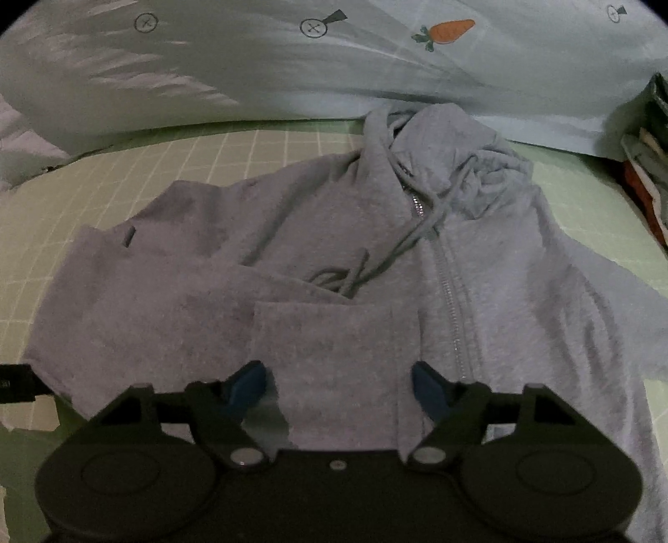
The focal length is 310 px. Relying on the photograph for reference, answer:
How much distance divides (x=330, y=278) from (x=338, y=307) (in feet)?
0.12

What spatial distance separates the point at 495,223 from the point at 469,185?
41mm

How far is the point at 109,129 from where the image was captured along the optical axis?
28.6cm

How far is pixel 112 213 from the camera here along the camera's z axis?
0.23 metres

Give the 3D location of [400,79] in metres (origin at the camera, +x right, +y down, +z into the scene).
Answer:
(0.066, -0.233, 0.286)

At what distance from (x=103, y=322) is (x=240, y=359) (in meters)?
0.11

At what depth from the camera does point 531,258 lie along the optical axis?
210 millimetres

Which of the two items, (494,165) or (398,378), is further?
(494,165)

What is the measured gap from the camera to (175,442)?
0.177 ft

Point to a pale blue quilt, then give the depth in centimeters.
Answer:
(334, 70), 27.4 centimeters

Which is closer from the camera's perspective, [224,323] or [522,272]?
[224,323]

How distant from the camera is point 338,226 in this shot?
0.21 meters

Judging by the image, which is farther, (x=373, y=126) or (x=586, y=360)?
(x=373, y=126)

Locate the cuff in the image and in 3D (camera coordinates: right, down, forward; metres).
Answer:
[334,334], at (-0.003, 0.022, 0.145)

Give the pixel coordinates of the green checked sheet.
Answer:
(175,166)

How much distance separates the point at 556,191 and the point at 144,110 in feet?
1.76

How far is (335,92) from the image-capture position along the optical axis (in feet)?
0.99

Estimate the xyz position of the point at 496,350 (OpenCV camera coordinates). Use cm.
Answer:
(9.1, 3.7, 16.4)

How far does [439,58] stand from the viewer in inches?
10.20

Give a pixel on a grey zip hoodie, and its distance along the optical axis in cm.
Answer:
[355,267], 19.0 cm

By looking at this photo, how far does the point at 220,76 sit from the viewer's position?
26.2 cm
